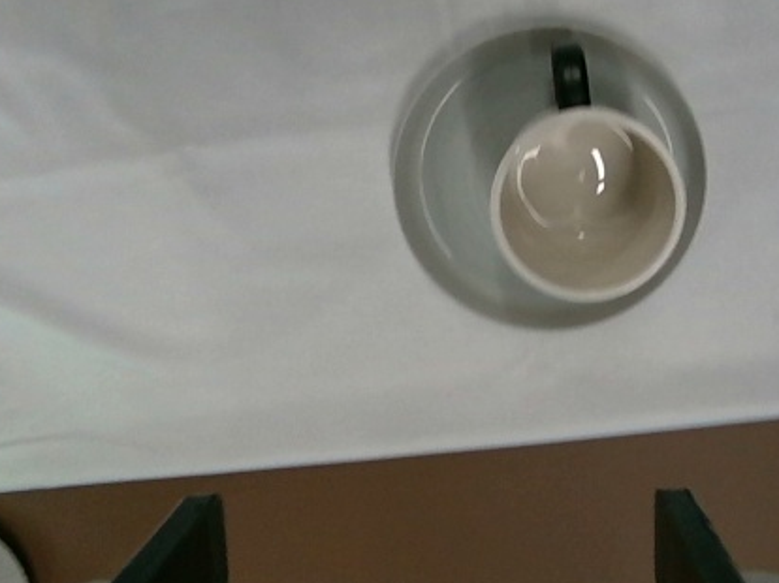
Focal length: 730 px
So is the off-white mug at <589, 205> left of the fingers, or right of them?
Right.
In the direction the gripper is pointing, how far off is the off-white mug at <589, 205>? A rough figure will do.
Approximately 28 cm.
